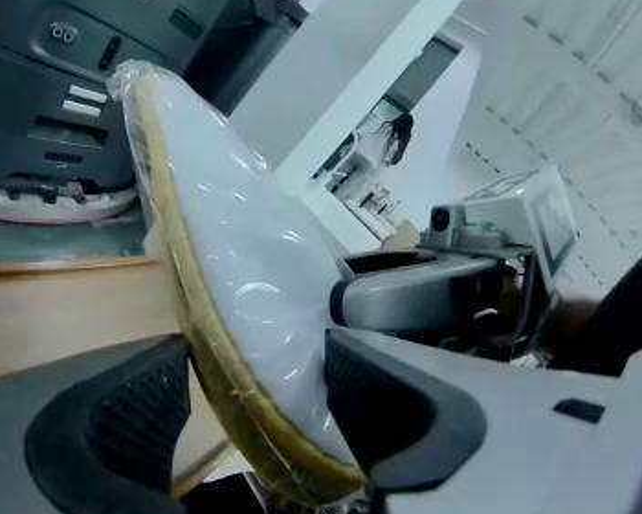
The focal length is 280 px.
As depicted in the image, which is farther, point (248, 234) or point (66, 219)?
point (66, 219)

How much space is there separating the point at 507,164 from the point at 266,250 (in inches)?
217.67

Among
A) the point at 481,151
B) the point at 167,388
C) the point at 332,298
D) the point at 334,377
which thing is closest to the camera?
the point at 167,388

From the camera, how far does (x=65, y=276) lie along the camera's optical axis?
0.822ft

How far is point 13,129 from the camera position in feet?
1.070

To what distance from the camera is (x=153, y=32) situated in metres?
0.426

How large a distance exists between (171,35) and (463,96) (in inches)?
224.48

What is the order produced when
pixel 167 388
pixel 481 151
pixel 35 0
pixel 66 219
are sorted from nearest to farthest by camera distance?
pixel 167 388
pixel 35 0
pixel 66 219
pixel 481 151

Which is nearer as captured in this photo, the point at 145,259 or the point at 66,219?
the point at 145,259

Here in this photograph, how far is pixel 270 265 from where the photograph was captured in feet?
0.360

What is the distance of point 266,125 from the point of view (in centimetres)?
66.3

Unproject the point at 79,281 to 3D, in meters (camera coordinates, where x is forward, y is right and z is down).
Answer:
(0.266, -0.294, 0.044)

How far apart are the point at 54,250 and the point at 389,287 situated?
2.890ft

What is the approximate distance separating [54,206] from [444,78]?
617.4 cm

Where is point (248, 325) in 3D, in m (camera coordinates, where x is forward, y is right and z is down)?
(0.098, -0.025, 0.026)

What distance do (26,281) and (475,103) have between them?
4518mm

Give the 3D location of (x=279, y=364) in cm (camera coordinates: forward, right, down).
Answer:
(10.1, -1.4, 4.0)

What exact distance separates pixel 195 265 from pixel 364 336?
0.063m

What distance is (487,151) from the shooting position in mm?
4460

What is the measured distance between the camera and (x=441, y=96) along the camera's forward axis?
15.487 feet

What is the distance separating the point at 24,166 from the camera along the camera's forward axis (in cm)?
40.4

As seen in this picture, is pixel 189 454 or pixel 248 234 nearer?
pixel 248 234

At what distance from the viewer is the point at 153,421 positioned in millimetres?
68
